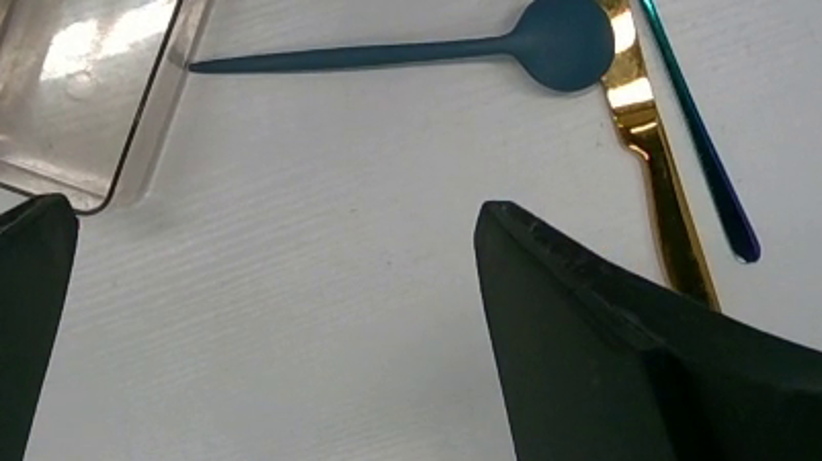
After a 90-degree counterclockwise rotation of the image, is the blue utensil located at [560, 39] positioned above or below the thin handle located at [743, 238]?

below

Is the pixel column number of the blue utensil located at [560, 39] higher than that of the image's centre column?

yes

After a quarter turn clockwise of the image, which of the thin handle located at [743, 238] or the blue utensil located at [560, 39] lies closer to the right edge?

the blue utensil

